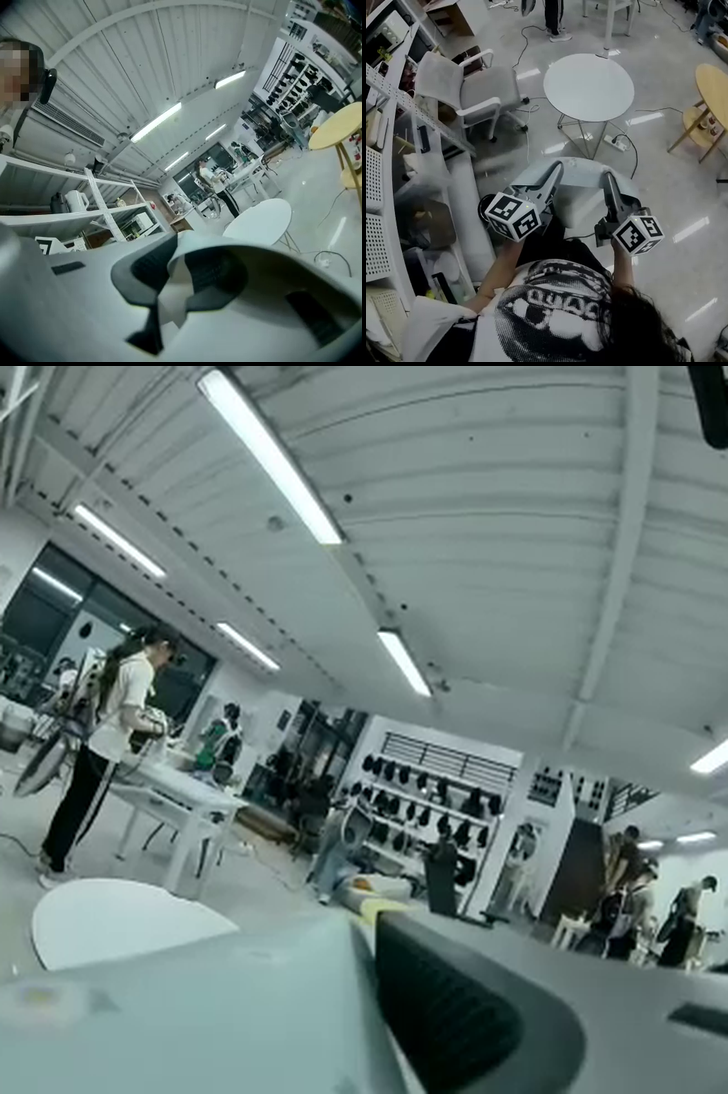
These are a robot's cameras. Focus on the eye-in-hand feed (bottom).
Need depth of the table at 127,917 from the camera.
About 55.1 centimeters
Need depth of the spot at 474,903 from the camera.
About 358.6 centimeters
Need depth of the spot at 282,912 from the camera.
About 246.7 centimeters
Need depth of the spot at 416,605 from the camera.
About 295.4 centimeters
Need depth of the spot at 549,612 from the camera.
About 232.6 centimeters
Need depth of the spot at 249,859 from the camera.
About 348.2 centimeters
